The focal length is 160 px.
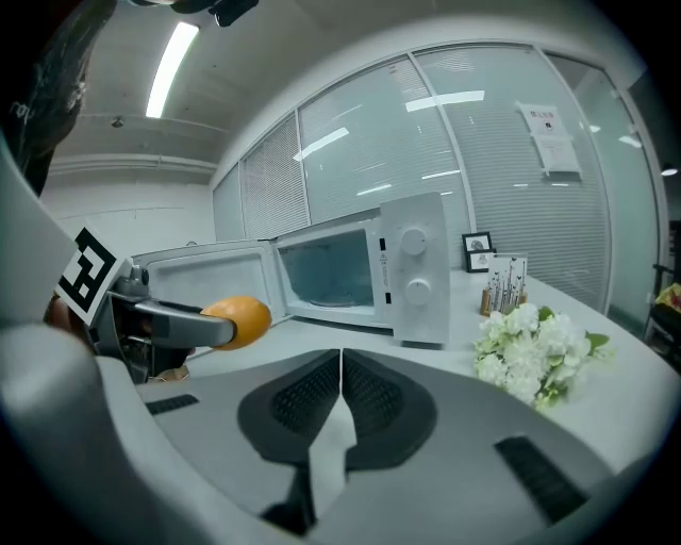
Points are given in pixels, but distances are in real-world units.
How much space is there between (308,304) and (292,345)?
0.150m

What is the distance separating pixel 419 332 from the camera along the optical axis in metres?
0.245

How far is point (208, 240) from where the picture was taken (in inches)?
88.69

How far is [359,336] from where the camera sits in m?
0.329

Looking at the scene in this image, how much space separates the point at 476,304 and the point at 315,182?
4.058 feet

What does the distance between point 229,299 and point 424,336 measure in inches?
11.38

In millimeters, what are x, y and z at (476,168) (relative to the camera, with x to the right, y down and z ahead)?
(731, -554, 627)

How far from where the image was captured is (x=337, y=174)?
40.67 inches

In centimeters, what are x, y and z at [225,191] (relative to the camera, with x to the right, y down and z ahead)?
(-173.7, -120.0, 195.4)

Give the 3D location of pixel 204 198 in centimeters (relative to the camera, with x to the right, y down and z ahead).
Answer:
(-242.8, -129.5, 221.2)

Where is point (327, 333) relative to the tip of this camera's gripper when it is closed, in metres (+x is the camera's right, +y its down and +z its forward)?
(-0.026, 0.096, 0.259)

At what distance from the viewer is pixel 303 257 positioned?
21.66 inches

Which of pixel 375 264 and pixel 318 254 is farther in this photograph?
pixel 318 254

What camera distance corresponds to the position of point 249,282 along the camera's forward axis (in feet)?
1.310

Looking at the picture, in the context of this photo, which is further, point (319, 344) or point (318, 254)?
point (318, 254)

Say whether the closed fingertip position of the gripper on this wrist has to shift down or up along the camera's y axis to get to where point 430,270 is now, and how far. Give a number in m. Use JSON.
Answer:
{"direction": "up", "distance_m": 0.053}

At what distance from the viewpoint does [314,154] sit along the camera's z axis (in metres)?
1.097

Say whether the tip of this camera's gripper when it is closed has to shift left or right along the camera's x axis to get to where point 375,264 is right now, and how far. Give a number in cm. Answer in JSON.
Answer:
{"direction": "right", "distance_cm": 7.2}

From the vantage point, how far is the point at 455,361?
19.4 centimetres

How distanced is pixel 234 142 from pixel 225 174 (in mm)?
493

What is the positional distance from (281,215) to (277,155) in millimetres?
618

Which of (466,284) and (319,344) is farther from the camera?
(466,284)

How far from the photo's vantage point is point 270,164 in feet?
4.485

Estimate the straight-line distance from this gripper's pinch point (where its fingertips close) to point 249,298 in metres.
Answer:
0.118

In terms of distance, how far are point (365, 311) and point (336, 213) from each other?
902 mm

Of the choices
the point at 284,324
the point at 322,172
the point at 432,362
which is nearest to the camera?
the point at 432,362

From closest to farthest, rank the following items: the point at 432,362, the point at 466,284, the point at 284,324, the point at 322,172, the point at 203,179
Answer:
the point at 432,362
the point at 284,324
the point at 466,284
the point at 322,172
the point at 203,179
